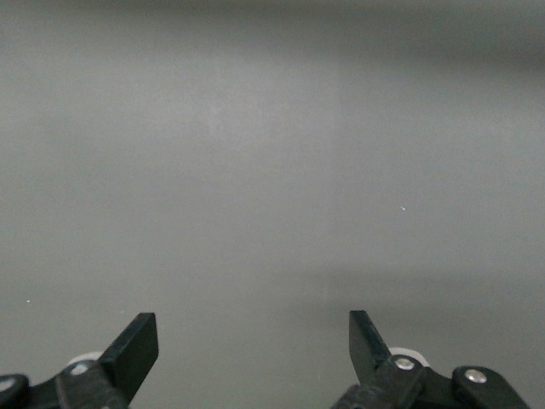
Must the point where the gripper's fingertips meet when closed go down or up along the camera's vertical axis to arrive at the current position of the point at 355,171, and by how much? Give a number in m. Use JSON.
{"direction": "up", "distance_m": 0.125}

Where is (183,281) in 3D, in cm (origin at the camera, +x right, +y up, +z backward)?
(-16.9, -13.5, -60.7)

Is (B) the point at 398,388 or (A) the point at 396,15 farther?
(A) the point at 396,15

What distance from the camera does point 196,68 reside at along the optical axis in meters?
0.569

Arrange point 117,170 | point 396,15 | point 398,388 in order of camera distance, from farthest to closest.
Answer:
1. point 117,170
2. point 396,15
3. point 398,388

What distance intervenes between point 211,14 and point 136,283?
49.6 cm

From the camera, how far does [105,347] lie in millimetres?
630

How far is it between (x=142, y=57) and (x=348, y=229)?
0.470 m

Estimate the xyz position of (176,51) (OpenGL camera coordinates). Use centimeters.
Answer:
(-17.1, 27.1, -56.8)

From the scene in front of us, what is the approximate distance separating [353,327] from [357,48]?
52.7 centimetres

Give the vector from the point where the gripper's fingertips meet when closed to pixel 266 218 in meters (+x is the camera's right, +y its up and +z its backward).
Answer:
(-0.006, 0.044, -0.422)

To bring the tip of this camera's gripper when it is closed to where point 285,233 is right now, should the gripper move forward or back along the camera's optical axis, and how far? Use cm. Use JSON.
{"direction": "forward", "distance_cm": 42.2}

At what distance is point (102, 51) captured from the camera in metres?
0.576

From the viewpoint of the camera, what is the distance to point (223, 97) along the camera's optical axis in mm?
571

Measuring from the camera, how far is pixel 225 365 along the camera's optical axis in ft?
2.026

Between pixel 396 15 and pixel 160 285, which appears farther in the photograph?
pixel 160 285

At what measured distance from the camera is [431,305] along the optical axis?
582mm

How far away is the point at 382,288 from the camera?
0.585m

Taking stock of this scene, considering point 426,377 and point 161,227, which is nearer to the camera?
point 426,377

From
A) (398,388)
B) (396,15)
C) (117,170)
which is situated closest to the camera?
(398,388)

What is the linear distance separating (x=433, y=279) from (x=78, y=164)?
2.192ft

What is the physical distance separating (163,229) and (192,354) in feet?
0.798

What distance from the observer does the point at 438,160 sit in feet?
1.831

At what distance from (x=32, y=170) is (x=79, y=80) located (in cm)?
18.8

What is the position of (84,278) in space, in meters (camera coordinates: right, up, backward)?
(-0.359, -0.132, -0.618)

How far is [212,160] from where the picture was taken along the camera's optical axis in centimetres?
58.2

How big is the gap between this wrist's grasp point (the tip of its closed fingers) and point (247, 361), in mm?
504
